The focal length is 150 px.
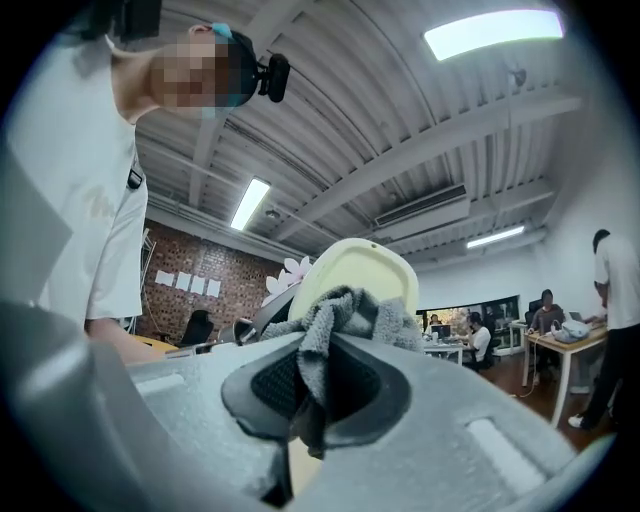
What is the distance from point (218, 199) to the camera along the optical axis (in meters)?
2.32

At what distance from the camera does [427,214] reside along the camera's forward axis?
1961 millimetres

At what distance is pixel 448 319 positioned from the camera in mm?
3129

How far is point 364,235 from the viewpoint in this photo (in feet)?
9.97

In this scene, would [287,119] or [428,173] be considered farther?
[428,173]

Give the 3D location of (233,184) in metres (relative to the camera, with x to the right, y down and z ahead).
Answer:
(-1.093, -0.911, 1.617)

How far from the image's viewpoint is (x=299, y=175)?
6.421 ft

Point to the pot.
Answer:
(365, 265)

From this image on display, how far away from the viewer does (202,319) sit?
5.280 ft

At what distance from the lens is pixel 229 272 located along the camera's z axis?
274.3 centimetres

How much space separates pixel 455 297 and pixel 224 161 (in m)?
5.54

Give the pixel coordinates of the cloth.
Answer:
(335, 321)

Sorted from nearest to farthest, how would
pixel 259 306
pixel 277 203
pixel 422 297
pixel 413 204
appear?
pixel 413 204, pixel 277 203, pixel 259 306, pixel 422 297

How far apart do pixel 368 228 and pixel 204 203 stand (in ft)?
10.87

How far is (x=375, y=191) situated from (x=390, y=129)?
961 millimetres

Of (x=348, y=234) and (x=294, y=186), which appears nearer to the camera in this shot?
(x=294, y=186)

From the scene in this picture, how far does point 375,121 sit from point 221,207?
9.343ft

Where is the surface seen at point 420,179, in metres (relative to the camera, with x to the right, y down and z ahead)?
(1.413, -1.118, 1.791)

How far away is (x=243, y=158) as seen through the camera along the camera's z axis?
165.3cm
